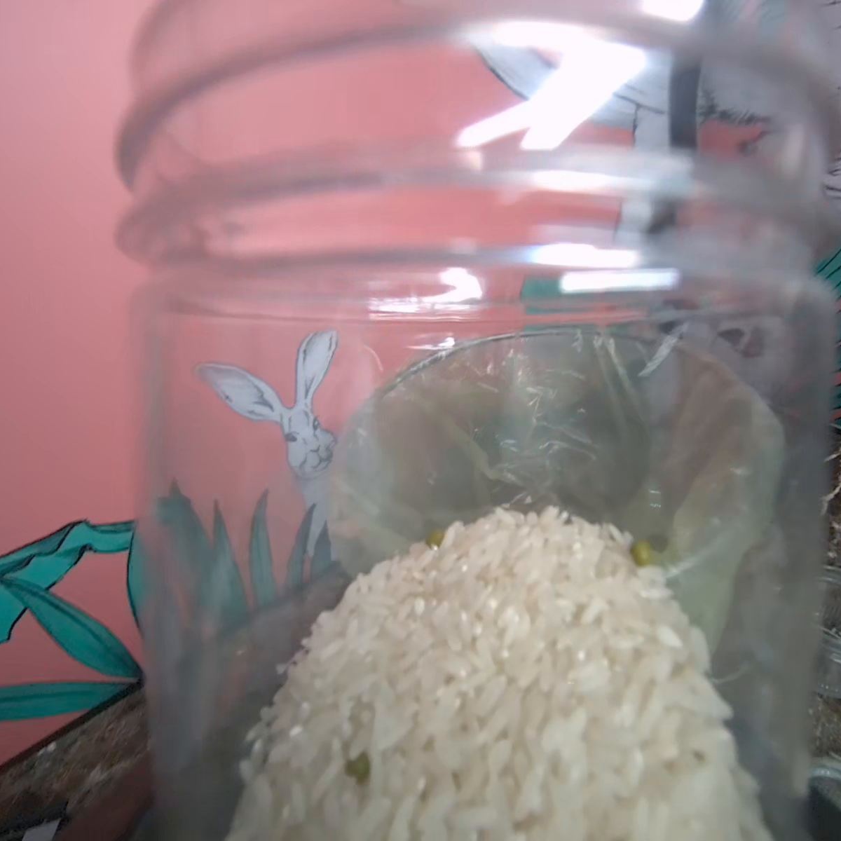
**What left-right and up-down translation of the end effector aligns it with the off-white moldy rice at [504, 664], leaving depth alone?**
Shift it 0.6 cm right and 3.5 cm up.

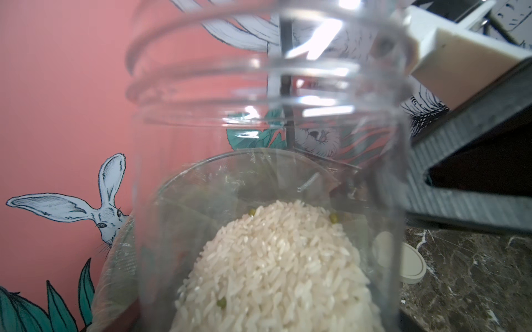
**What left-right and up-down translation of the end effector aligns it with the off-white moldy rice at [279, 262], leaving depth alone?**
Shift it 0.6 cm right and 2.9 cm up.

